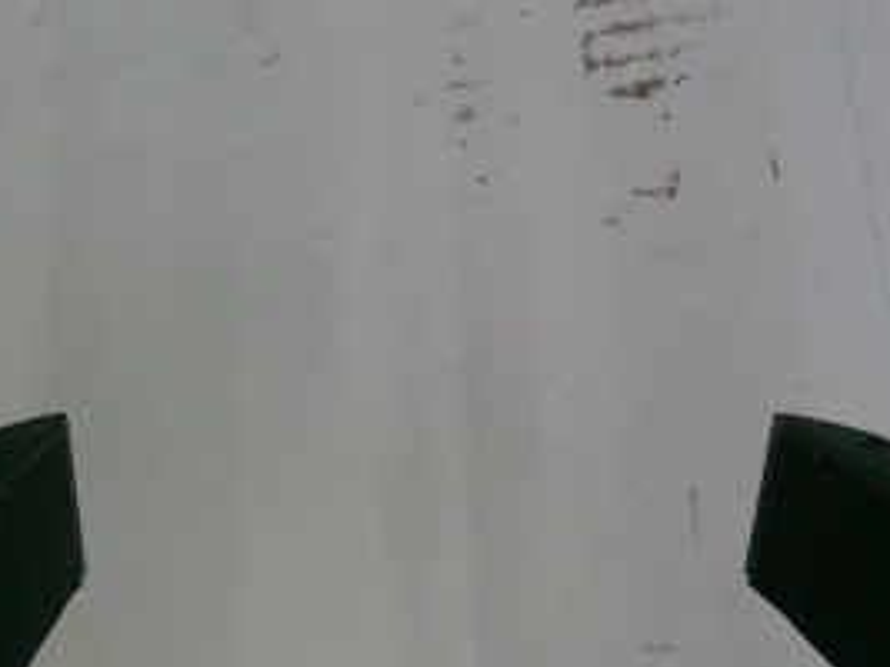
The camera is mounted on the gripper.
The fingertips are 107 millimetres off the work surface.
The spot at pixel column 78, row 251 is 0 millimetres above the work surface.
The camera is 220 millimetres above the work surface.
